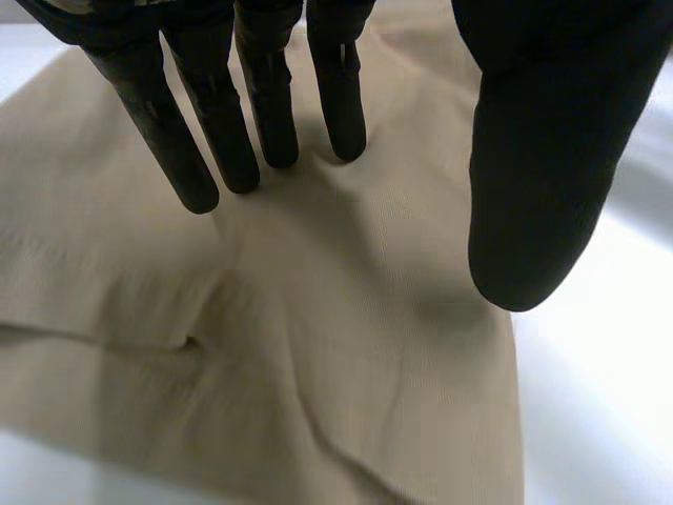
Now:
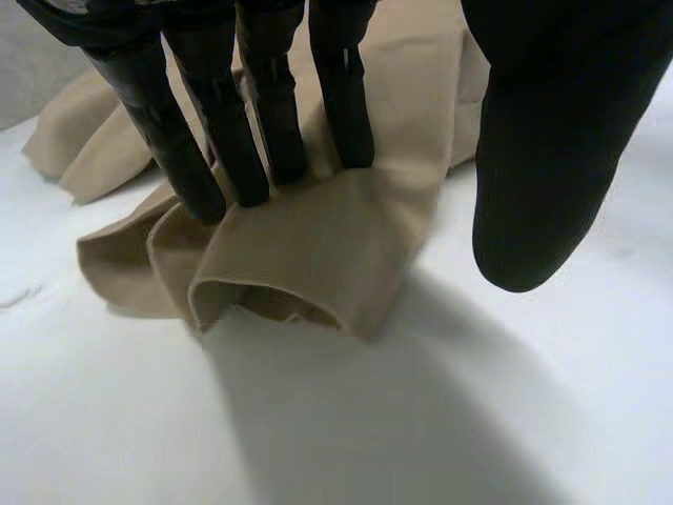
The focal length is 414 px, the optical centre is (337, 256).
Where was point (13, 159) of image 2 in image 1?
out of view
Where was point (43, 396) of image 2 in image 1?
out of view
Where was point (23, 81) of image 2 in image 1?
out of view
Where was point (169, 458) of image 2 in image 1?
out of view
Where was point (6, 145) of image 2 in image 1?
out of view
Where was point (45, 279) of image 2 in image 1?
out of view
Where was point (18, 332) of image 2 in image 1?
out of view
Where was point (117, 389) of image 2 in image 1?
out of view
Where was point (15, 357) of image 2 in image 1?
out of view
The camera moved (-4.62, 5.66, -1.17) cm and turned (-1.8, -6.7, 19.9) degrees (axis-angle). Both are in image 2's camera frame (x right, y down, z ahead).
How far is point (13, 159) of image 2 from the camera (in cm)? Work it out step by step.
Match in image 1: out of view, so can't triangulate
Depth by eye ≈ 48.3 cm
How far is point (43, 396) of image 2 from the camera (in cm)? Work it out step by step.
Match in image 1: out of view, so can't triangulate
Depth by eye ≈ 18.2 cm
